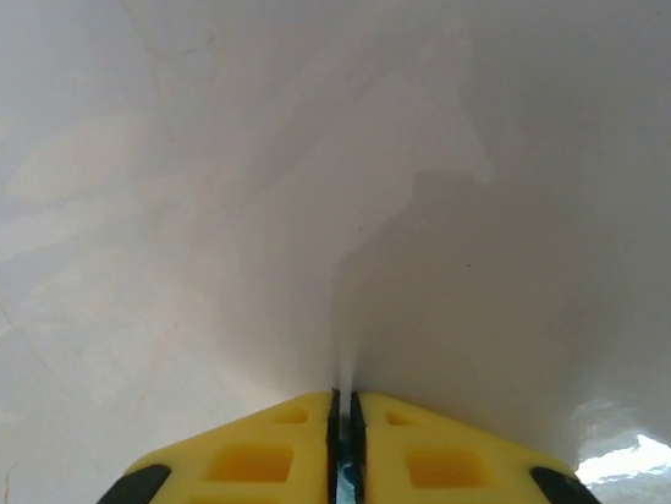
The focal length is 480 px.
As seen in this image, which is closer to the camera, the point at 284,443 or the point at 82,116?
the point at 284,443

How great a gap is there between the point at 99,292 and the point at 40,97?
0.043 meters

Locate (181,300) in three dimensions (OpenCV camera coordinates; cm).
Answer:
(-3.2, 1.0, 10.1)

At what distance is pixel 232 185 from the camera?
3.38 inches

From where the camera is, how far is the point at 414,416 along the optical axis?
7.9 cm

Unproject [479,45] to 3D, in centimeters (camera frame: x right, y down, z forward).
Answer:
(1.9, -2.7, 6.3)

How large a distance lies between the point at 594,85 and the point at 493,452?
51mm

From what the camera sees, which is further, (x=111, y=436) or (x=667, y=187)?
(x=111, y=436)

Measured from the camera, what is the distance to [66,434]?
13.7 cm

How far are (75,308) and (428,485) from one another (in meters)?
0.091

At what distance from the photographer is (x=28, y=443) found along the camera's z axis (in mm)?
147

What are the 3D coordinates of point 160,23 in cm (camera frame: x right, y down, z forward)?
(-3.0, -3.9, 8.0)

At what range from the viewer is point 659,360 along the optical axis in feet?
0.222

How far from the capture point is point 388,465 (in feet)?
0.210

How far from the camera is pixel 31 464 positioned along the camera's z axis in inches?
5.97

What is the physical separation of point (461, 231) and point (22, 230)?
102 millimetres

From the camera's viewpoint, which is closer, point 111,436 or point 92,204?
point 92,204

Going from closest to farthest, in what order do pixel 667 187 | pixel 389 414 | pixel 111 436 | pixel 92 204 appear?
pixel 667 187
pixel 389 414
pixel 92 204
pixel 111 436

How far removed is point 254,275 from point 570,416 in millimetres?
59

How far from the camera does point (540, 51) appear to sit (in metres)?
0.060

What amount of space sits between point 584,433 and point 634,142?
4.6cm

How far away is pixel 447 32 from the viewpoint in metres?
0.064

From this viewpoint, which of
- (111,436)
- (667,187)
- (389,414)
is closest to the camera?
(667,187)
